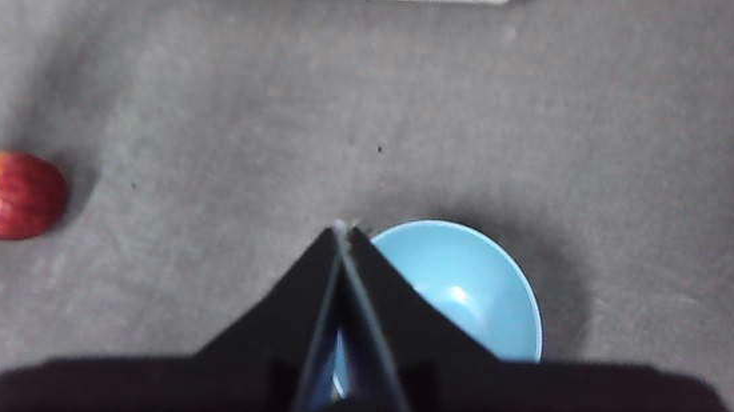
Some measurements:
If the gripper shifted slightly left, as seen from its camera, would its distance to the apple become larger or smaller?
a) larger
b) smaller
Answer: b) smaller
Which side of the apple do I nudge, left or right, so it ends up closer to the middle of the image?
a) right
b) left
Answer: b) left
